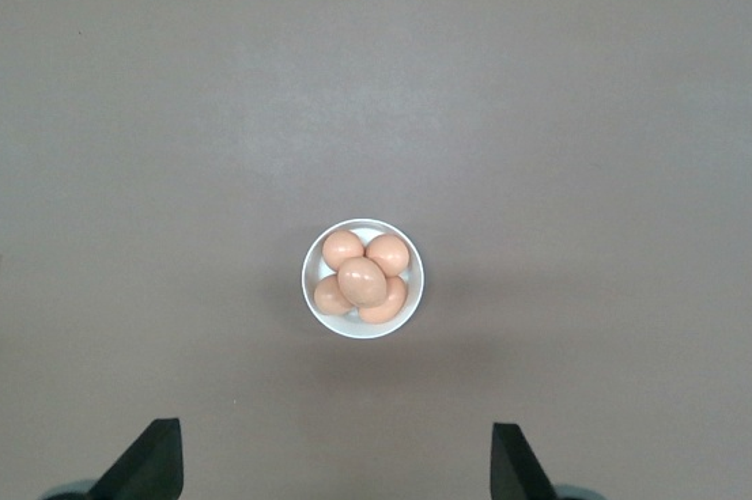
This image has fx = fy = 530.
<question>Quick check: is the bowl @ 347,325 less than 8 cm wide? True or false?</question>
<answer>False</answer>
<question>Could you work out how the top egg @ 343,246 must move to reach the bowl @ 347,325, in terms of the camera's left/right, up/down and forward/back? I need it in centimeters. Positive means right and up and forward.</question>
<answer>0.3, -8.0, 2.1</answer>
